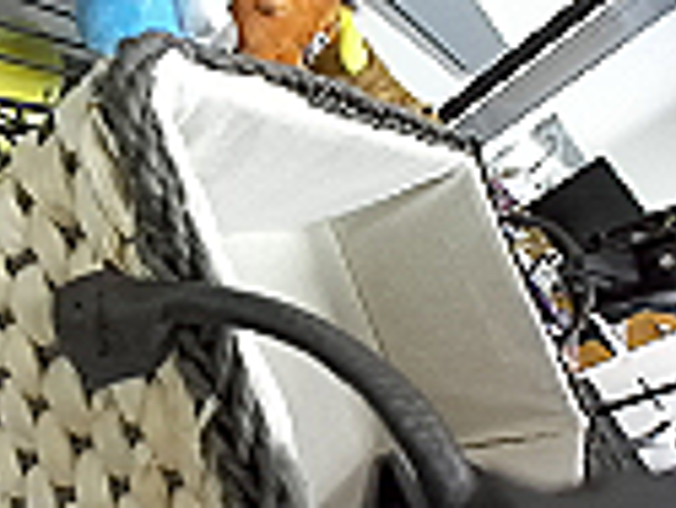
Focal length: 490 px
camera-to-spot at pixel [635, 143] distance: 371 centimetres.
distance camera to the spot at pixel [630, 51]: 205 centimetres.
the spot at pixel [667, 143] observed depth: 363 centimetres.
the spot at pixel [640, 175] depth (from camera): 369 centimetres.
the spot at pixel [608, 51] to the spot at pixel [635, 143] dist: 228 centimetres.
